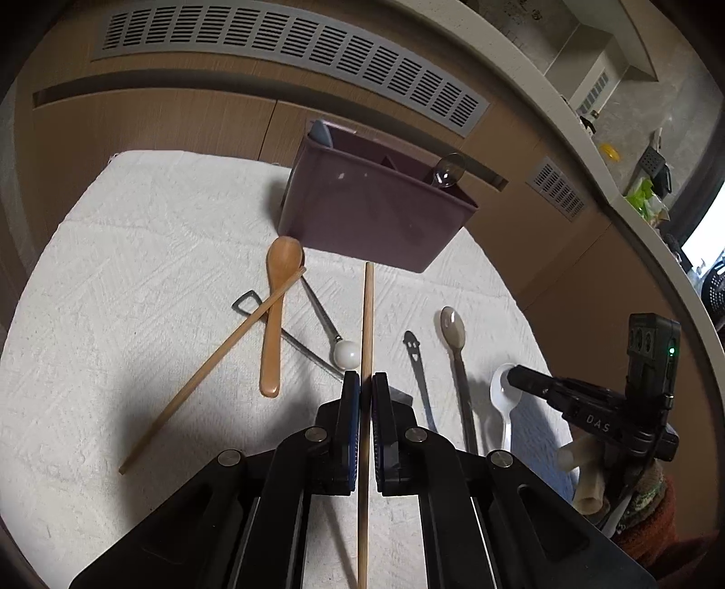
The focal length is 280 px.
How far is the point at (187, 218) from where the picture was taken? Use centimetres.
approximately 22.3 cm
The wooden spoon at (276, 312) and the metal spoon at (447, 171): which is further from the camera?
the metal spoon
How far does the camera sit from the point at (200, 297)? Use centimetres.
approximately 18.5 cm
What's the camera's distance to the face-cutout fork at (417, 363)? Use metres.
approximately 0.242 m
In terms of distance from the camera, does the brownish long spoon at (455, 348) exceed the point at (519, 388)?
yes
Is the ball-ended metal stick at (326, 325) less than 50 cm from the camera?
yes
